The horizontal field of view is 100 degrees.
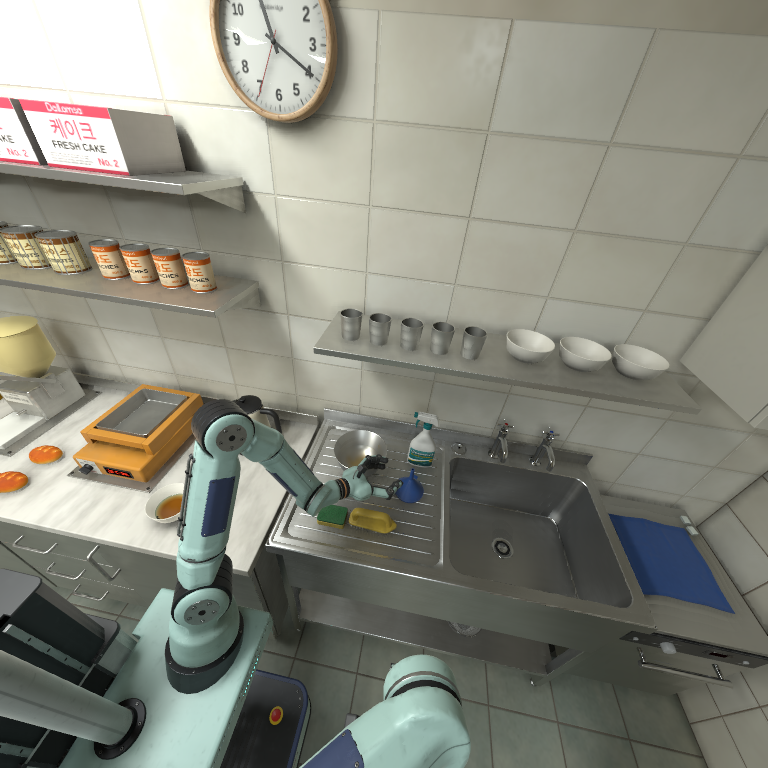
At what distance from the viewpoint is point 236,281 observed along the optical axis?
3.746 ft

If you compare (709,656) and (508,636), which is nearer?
(709,656)

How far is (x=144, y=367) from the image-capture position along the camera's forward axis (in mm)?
1523

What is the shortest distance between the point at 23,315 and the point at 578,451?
2.57 m

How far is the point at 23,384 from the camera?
4.429ft

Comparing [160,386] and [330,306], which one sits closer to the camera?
[330,306]

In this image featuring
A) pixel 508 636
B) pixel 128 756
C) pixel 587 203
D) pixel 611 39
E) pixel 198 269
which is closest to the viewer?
pixel 128 756

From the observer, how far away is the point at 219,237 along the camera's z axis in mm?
1094

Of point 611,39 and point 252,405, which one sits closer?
point 611,39

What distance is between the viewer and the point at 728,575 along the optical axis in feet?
4.49

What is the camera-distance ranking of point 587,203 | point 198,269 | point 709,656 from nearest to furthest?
point 587,203 < point 198,269 < point 709,656

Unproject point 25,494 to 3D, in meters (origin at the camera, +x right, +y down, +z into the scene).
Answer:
(-1.285, 0.396, 1.143)

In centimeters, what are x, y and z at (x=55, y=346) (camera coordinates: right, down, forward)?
(-158.6, -18.1, 153.9)

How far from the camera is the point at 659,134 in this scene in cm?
77.0

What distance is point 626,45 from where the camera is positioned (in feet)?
2.29

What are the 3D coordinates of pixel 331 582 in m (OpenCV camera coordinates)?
(-0.185, 0.700, 1.124)

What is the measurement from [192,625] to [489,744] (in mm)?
1443

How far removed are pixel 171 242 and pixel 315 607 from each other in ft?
5.41

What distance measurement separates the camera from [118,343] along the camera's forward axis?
1.46m

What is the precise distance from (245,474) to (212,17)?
1344 millimetres

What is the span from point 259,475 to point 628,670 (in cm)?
171.0

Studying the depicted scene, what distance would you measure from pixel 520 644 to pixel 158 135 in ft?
7.52

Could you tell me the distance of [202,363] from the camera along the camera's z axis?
4.748 ft
